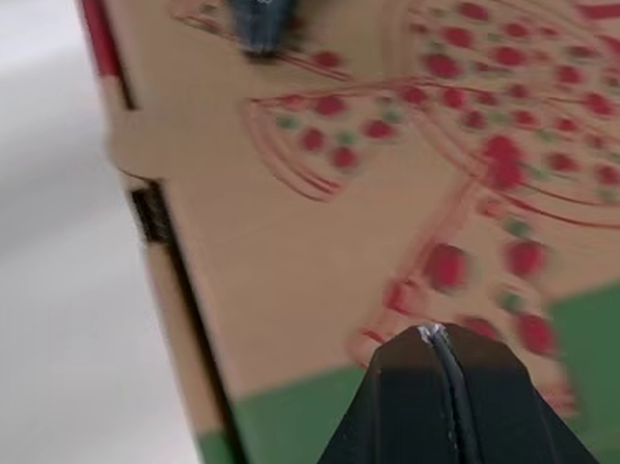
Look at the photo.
[INFO] how much farther the spot at 463,200 is than the spot at 296,276: 22 millimetres
[INFO] the spot at 343,151 camera depth: 162 millimetres
[INFO] the spot at 233,2 distance from viewpoint: 170 millimetres
[INFO] additional distance the spot at 533,65 beyond the spot at 177,260: 47 millimetres
